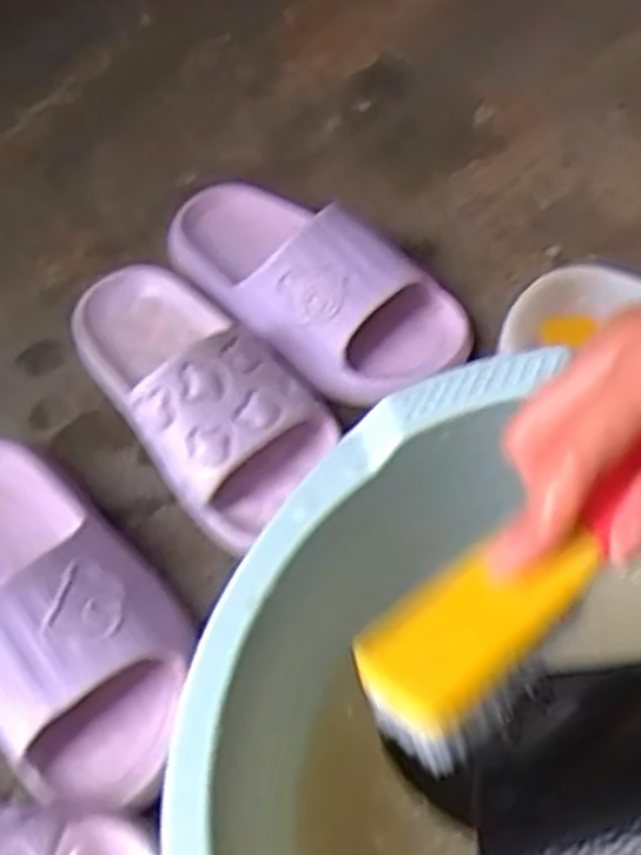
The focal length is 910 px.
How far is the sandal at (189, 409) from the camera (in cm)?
59.1
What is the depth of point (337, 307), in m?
0.608
